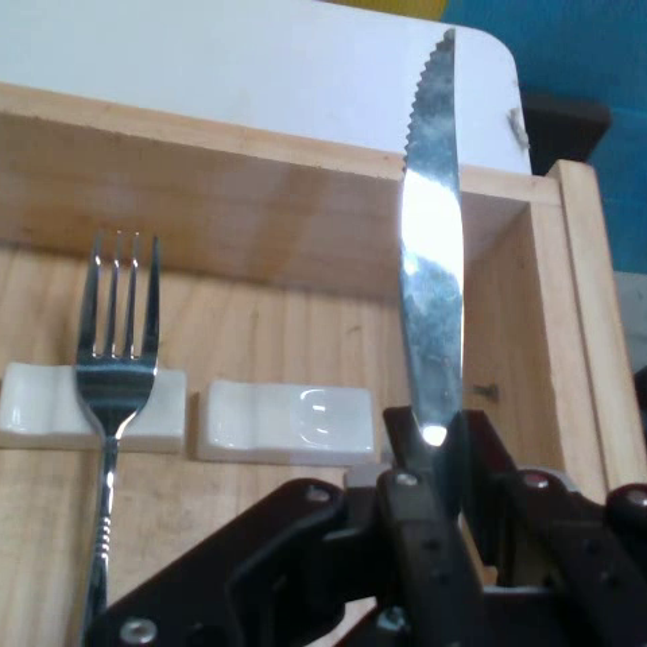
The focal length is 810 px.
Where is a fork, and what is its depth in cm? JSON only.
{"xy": [116, 365], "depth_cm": 33.0}
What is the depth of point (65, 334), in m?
0.367
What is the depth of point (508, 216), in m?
0.350
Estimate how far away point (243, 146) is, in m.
0.330
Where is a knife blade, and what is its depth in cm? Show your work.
Pixel: (432, 270)
Endpoints: (399, 227), (461, 227)
Size in the image = 461 - 399 = 62 px
True size ≈ 1.4 cm
Depth = focal length * true size / size in the image = 810 * 1.4 / 62 = 18.3 cm
